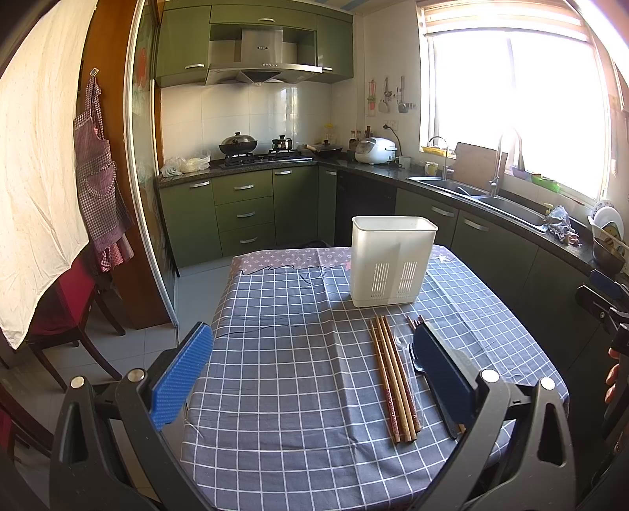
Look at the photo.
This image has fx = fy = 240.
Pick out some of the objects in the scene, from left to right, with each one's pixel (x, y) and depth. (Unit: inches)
white plastic bag: [195, 164], 65.7 in
small metal pot: [238, 144], 66.6 in
small metal pot: [282, 143], 76.4 in
small metal pot: [326, 150], 78.3 in
white rice cooker: [374, 150], 64.7 in
white plastic container: [390, 255], 15.2 in
wooden chopstick: [399, 395], 10.6 in
wooden chopstick: [406, 421], 9.2 in
wooden chopstick: [411, 408], 9.9 in
stainless steel sink: [462, 189], 43.5 in
wooden cutting board: [474, 166], 47.1 in

